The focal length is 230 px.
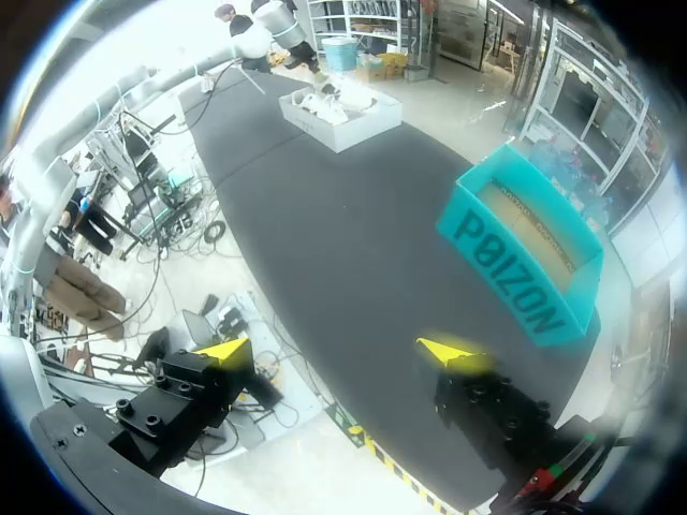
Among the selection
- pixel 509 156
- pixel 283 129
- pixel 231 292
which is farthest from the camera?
pixel 231 292

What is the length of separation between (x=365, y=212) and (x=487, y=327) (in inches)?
15.36

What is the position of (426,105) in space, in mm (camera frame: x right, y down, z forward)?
(1087, -1860, 2104)

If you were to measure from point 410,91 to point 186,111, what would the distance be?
8.703 ft

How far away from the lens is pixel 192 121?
100.2 cm

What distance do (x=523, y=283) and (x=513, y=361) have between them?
0.179m

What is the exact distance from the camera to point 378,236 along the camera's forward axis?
0.506 metres

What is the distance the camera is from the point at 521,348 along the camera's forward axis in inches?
13.83

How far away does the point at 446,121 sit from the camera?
1941 millimetres

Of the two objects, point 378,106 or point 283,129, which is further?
point 283,129

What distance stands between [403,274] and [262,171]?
0.522 metres

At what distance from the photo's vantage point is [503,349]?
36.1 centimetres

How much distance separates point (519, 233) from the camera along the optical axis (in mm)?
456

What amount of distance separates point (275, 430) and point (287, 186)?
3.603 ft

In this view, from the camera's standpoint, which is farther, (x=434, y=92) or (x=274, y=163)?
(x=434, y=92)

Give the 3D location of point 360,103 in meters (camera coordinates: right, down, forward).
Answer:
(0.085, -0.557, 0.664)

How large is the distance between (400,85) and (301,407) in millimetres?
3651

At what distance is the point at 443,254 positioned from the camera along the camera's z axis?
1.542 ft

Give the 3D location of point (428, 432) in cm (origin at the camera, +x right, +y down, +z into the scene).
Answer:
(17.9, 33.5, 31.7)

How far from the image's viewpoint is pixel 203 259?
1.460 meters

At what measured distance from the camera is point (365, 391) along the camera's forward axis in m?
0.373

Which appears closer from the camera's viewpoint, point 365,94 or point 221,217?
point 365,94

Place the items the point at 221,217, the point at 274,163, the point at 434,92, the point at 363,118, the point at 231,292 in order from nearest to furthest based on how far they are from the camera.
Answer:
1. the point at 363,118
2. the point at 274,163
3. the point at 231,292
4. the point at 221,217
5. the point at 434,92
